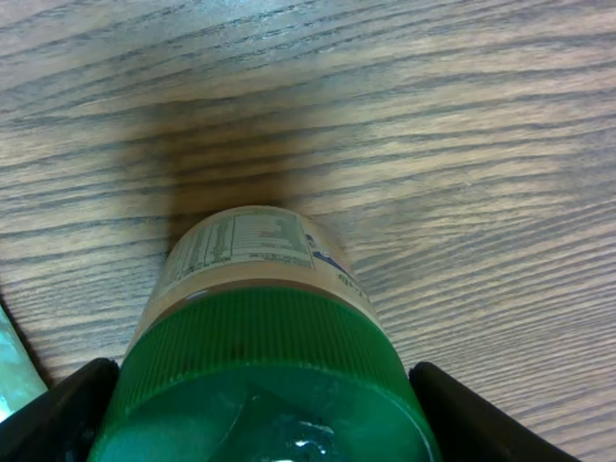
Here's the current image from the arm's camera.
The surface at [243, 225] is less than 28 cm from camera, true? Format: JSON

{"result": true}

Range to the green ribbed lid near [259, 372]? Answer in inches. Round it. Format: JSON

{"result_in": 3}

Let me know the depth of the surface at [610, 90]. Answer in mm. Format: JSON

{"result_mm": 152}

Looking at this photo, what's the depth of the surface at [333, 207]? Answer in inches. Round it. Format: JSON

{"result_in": 6}

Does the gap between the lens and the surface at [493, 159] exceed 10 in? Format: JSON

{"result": false}

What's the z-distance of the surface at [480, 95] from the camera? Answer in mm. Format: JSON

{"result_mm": 144}

